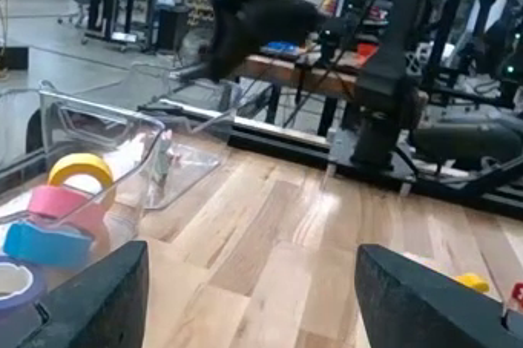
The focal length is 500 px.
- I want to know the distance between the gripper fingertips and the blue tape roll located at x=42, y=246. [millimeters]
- Approx. 287 mm.
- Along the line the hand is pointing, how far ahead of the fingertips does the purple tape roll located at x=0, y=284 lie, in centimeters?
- Approx. 19 cm.
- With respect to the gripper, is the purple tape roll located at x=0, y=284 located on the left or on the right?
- Left.
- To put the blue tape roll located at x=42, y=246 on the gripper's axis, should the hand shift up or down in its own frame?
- Down.
